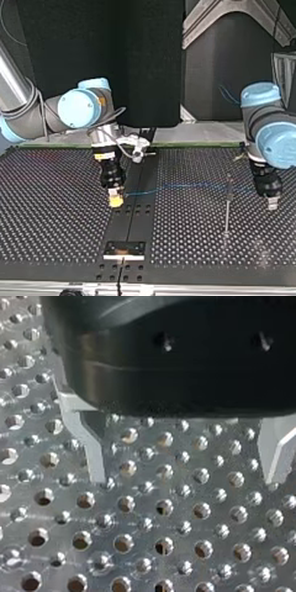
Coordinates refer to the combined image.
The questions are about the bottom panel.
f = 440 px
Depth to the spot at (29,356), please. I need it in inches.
10.0 inches or so.

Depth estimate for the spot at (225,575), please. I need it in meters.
I'd estimate 0.216 meters.

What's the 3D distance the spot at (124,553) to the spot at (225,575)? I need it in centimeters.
Just about 5.1 centimeters.

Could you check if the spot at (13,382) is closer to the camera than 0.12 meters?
nope

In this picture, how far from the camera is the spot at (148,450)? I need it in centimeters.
Around 24.0 centimeters.

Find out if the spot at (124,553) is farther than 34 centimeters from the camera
nope

